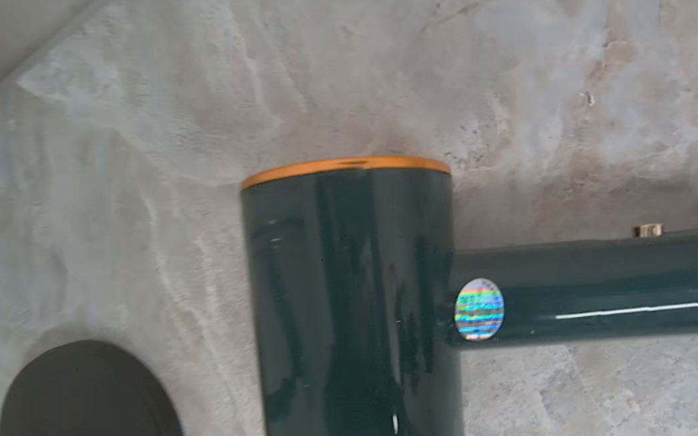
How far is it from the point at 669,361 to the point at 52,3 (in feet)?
1.065

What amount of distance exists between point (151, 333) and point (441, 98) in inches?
6.89

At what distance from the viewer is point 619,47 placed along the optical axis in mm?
169

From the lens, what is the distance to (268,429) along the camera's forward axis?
14.7cm

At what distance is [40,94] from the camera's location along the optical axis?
0.852 feet

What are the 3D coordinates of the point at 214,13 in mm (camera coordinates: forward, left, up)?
(227, 59, 84)

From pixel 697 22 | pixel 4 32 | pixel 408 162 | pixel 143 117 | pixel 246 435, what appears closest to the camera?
pixel 408 162

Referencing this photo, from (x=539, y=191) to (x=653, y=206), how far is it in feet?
0.137

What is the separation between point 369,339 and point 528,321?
5.0 cm

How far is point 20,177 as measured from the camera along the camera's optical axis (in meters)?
0.263

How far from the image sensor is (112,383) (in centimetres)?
22.0

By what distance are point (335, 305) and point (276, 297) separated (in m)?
0.021

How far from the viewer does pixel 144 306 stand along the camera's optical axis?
0.233 meters

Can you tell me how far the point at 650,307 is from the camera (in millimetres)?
122

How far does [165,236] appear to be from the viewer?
23.1cm

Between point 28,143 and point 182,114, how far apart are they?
9.5 centimetres

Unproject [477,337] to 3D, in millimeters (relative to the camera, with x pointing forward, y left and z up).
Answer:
(136, -41, -36)

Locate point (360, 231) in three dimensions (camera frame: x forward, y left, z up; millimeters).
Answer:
(135, -4, -5)

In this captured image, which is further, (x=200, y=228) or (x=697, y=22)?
(x=200, y=228)

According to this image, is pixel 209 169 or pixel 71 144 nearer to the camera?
pixel 209 169

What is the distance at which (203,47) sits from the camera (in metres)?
0.228

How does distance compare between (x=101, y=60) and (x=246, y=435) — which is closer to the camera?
(x=246, y=435)

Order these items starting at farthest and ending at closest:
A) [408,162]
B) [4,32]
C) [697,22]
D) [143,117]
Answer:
1. [4,32]
2. [143,117]
3. [697,22]
4. [408,162]
